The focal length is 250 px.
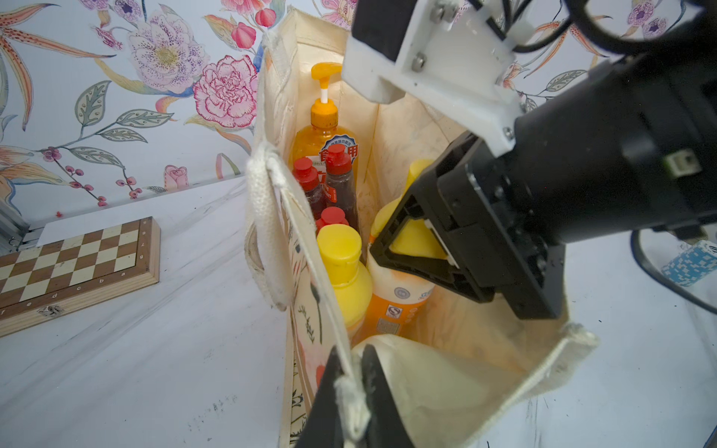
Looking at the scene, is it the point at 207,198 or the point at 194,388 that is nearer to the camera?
the point at 194,388

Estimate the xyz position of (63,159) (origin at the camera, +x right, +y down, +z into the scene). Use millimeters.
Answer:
(-529, -100, 454)

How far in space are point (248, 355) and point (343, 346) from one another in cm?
31.2

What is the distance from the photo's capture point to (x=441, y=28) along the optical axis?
0.365 feet

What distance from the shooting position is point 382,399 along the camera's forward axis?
0.068m

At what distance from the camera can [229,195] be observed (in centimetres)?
53.9

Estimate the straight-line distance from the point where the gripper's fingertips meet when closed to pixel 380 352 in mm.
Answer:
18

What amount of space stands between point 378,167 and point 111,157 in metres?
0.530

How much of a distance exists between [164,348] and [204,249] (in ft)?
0.515

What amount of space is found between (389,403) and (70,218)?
2.251 feet

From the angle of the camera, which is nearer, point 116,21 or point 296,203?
point 296,203

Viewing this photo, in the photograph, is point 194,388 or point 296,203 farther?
point 194,388

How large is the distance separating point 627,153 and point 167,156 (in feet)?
2.182

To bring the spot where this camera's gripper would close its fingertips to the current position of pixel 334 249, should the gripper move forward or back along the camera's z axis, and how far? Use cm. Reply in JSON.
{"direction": "forward", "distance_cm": 4.8}

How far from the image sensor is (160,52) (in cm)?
43.1

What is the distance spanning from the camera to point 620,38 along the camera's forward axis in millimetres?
76

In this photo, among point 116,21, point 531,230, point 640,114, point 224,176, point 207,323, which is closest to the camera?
point 640,114

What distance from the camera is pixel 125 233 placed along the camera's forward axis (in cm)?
41.8

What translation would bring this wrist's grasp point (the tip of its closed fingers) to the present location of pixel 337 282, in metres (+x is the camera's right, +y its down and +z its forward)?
(-0.011, -0.014, 0.058)

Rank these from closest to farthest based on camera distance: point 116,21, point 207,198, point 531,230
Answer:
1. point 531,230
2. point 116,21
3. point 207,198

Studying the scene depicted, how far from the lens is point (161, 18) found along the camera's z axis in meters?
0.407

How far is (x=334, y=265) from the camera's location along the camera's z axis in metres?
0.144

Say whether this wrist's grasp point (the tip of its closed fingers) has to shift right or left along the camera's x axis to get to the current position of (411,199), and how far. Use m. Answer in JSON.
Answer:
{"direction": "right", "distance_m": 0.029}

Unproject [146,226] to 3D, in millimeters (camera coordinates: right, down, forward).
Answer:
(-357, 13, 429)

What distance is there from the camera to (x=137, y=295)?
37.9cm

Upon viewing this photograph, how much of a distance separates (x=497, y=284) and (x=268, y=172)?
10.5 cm

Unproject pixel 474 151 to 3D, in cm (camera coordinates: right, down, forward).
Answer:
(4.6, -2.4, 9.6)
